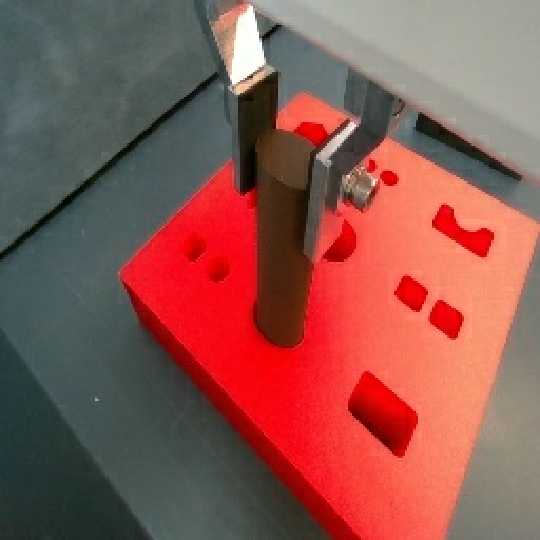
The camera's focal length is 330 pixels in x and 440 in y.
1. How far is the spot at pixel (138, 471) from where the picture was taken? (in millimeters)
roughly 222 millimeters
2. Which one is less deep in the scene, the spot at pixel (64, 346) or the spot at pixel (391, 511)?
the spot at pixel (391, 511)
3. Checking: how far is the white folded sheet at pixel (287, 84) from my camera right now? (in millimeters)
no white folded sheet visible
